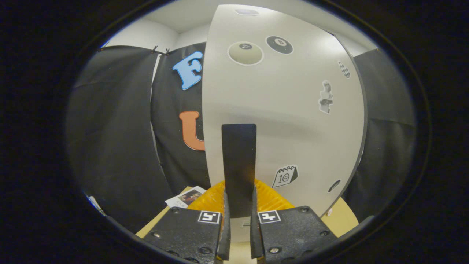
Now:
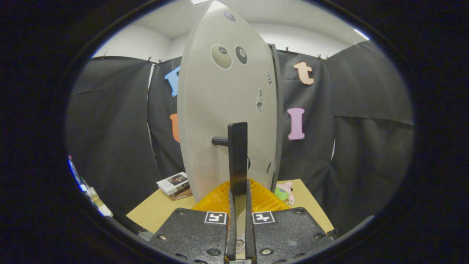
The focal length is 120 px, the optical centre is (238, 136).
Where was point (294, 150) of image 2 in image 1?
hidden
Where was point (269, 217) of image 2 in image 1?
on the gripper
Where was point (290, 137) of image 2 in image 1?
hidden
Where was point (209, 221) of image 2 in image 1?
on the gripper
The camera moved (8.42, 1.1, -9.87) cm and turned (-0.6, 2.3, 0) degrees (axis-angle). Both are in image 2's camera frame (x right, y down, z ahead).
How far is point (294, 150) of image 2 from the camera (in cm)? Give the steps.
In image 1: hidden, so can't triangulate
Depth by eye: about 36.7 cm
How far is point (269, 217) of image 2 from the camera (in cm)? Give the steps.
In image 1: it moves with the camera, so can't triangulate
Depth by eye: about 5.8 cm
